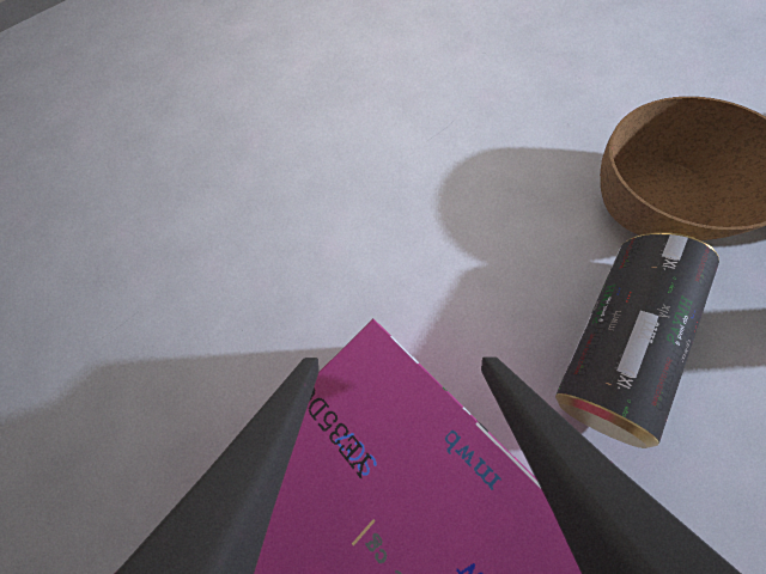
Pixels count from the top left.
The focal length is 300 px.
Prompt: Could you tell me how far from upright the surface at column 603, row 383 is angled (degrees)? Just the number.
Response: 55

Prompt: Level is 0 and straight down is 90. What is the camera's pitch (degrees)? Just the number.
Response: 68

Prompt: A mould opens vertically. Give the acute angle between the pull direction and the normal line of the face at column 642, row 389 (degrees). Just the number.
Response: 1

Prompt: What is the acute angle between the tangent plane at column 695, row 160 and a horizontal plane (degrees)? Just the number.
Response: 59

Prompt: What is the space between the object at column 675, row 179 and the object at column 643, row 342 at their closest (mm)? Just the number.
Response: 9

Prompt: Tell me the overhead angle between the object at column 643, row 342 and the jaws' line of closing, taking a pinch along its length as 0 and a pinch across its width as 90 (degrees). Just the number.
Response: 58

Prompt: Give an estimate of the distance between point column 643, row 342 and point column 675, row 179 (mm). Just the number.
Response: 183

